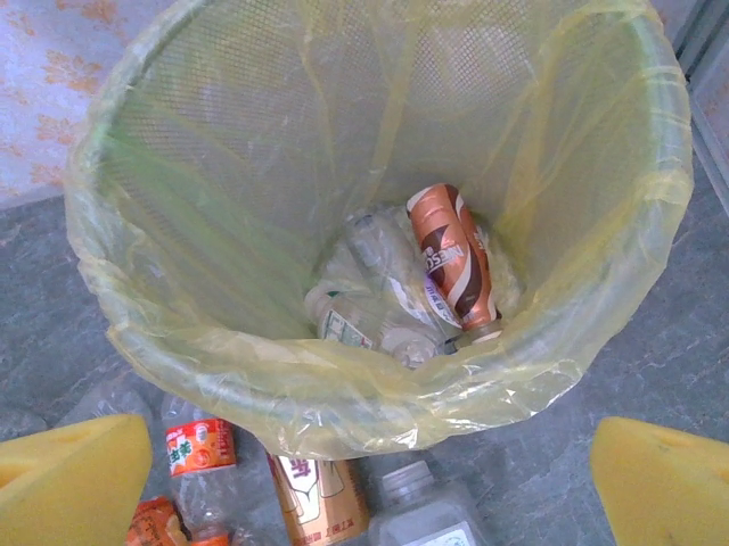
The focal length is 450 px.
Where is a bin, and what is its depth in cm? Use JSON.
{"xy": [376, 398], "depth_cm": 14.4}
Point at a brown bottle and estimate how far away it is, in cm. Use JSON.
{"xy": [451, 257], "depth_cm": 40.0}
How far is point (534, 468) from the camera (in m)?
0.376
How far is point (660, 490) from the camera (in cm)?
7.4
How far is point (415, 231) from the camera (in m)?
0.429
